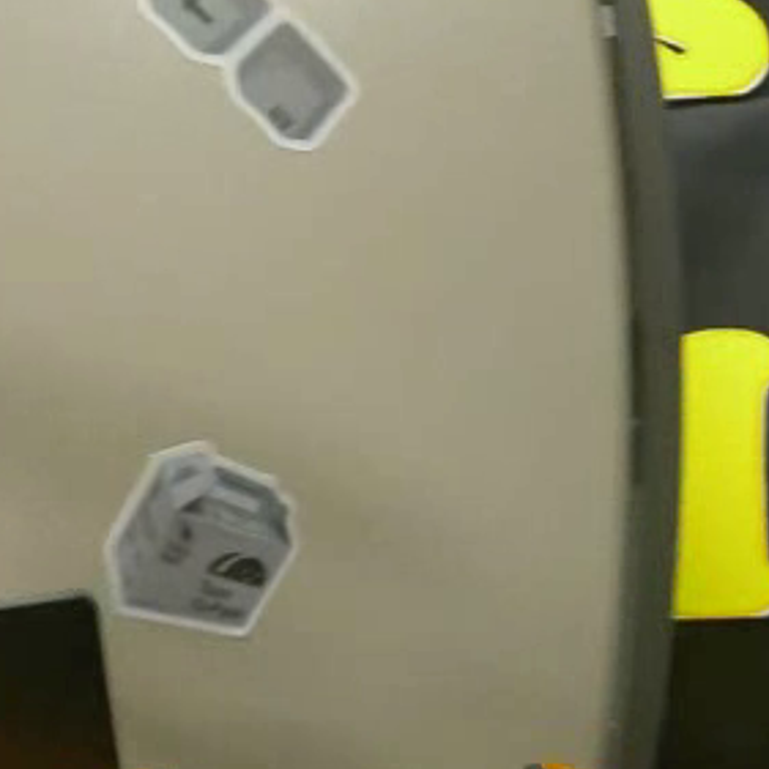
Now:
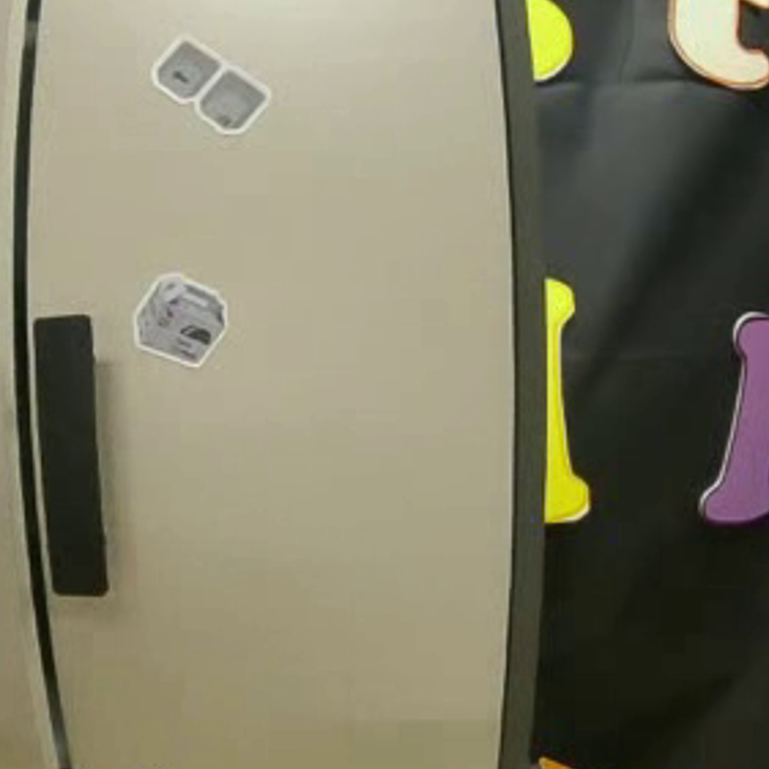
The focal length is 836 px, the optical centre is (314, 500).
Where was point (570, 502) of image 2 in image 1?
[762, 589]
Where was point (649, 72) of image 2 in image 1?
out of view
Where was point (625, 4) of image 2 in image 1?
out of view
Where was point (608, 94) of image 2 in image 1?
out of view
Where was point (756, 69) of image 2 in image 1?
out of view
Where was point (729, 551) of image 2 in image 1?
out of view
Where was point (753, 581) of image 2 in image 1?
out of view
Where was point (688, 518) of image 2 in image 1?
out of view
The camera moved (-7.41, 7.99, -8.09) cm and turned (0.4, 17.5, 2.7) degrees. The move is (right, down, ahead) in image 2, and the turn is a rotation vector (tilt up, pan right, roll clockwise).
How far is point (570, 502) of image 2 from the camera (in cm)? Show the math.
Match in image 1: (762, 589)
Lens distortion: too large to triangulate
Depth ~ 89.3 cm
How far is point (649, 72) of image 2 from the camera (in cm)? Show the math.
Match in image 1: out of view, so can't triangulate
Depth ~ 76.5 cm
